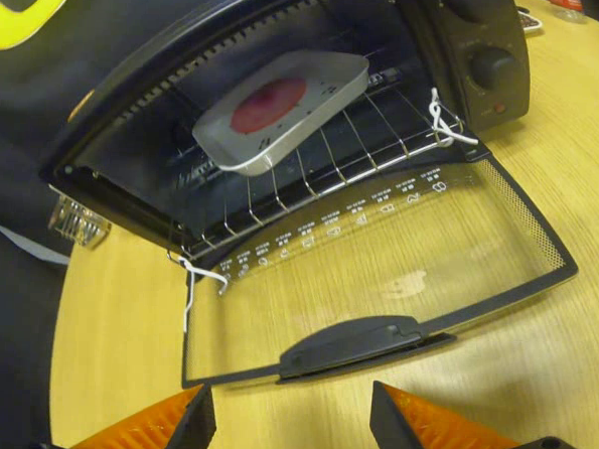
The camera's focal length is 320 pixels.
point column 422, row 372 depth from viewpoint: 6 inches
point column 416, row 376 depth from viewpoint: 6 inches
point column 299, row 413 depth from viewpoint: 7 inches
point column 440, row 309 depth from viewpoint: 7 inches
